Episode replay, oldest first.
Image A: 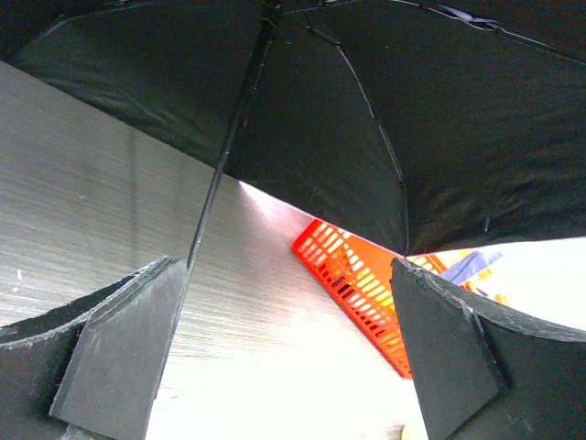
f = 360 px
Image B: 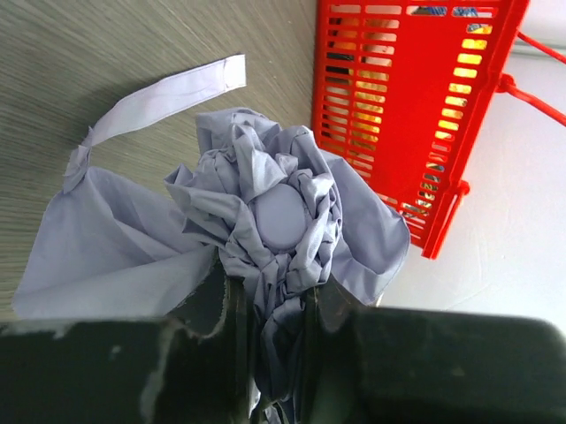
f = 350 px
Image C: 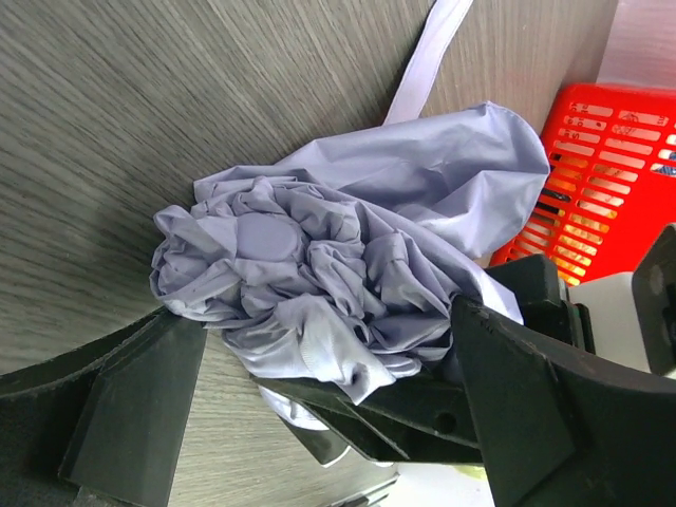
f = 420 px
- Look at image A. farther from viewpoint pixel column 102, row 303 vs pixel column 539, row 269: Pixel column 539, row 269.
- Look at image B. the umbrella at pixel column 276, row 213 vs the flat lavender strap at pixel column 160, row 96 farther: The flat lavender strap.
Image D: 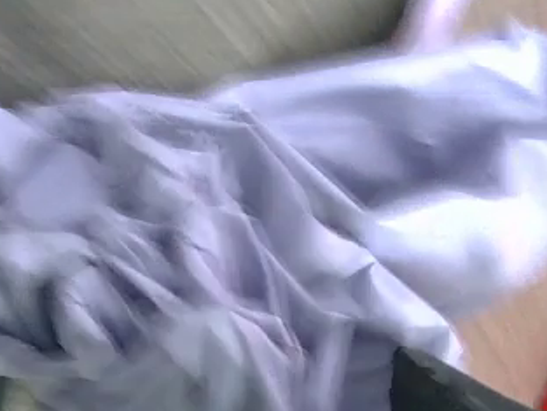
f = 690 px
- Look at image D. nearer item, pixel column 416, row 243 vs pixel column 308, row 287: Pixel column 308, row 287.
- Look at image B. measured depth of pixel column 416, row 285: 74.3 cm.
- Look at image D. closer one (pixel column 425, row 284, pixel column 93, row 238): Pixel column 93, row 238.
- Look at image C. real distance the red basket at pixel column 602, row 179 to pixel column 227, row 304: 48.0 cm.
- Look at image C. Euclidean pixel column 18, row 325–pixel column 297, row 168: 9.7 cm.
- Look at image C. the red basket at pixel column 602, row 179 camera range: 45.9 cm.
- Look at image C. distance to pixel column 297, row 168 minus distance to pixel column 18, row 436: 9.2 cm.
